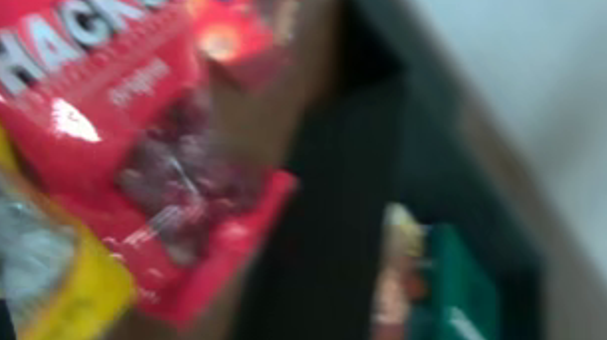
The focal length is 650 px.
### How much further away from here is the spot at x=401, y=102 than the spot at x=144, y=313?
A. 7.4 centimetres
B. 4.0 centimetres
A

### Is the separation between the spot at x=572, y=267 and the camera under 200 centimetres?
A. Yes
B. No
A

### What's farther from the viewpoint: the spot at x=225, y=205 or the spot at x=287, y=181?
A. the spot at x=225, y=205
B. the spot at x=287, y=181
B

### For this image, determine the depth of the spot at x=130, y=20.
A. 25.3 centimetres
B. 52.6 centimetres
A

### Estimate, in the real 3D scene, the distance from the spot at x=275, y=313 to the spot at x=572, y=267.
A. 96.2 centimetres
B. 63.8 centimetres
B

